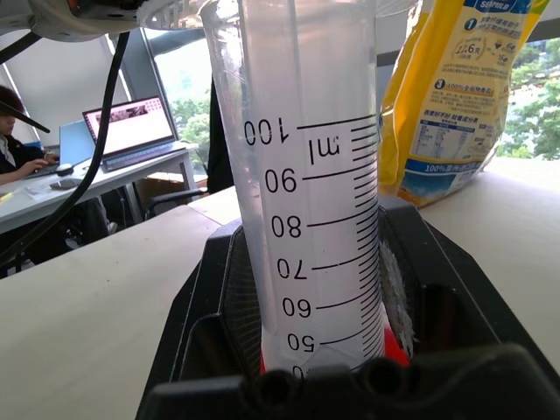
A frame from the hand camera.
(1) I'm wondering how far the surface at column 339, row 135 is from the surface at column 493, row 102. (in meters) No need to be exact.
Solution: 0.34 meters
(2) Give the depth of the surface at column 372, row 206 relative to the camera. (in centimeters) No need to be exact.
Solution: 8 centimeters
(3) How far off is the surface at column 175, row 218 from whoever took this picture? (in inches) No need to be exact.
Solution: 20 inches
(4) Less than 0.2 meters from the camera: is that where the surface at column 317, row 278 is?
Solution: yes
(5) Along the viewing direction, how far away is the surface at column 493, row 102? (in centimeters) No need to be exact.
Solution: 33 centimeters
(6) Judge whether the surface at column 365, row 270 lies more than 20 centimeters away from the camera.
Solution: no
